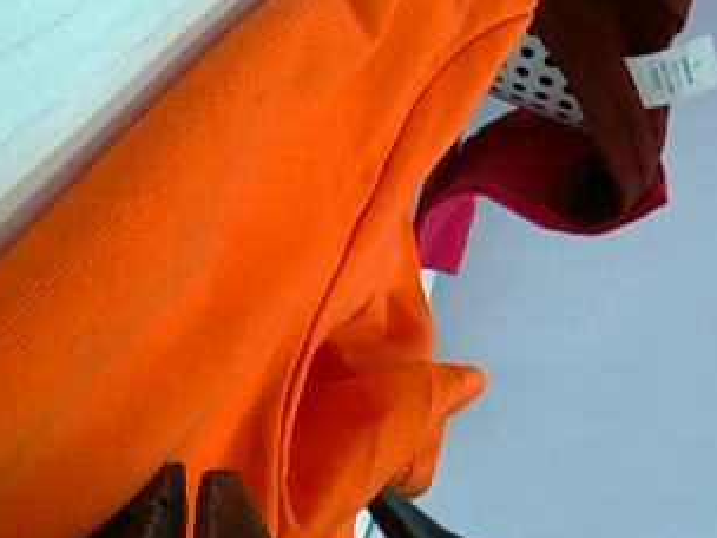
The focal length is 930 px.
Prompt: Find an orange cloth. Give the pixel, then the depth in cm.
Response: <152, 279>, 11 centimetres

Prompt: What's the range from the camera to the surface at <107, 161>? Roughly is fine.
Response: about 10 centimetres

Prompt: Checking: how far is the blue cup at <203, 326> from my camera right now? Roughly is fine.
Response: I'd need a view that shows the blue cup, and this one doesn't.

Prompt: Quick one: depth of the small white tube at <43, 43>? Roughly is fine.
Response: I don't see a small white tube.

